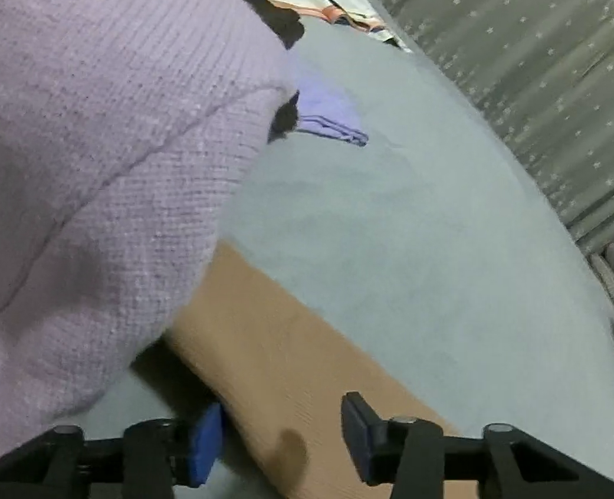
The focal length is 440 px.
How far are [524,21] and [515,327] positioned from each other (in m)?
2.059

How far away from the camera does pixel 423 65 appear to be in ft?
3.750

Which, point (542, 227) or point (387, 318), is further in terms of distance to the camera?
point (542, 227)

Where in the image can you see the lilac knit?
[17,156]

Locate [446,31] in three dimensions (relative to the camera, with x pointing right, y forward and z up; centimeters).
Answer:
(73.8, 203.2, 116.4)

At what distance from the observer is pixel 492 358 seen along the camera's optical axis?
1.204 ft

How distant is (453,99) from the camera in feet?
3.579

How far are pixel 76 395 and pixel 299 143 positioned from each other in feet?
0.954

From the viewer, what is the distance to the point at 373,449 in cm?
9.8

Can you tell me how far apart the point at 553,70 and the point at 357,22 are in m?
1.541

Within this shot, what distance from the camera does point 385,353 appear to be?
269 millimetres

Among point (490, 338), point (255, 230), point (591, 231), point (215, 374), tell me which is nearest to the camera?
point (215, 374)

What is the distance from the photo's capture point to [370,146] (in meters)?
0.464

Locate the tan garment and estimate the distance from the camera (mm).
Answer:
[294, 362], 192 mm

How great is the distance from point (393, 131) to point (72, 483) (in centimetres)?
54.8

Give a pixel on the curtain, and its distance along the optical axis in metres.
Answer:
(588, 38), 1.675 metres

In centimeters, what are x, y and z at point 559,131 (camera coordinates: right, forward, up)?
(128.7, 191.9, 63.4)

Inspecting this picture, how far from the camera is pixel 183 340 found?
162 millimetres

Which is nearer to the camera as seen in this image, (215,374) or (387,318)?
(215,374)

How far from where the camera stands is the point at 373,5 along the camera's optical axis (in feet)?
3.958
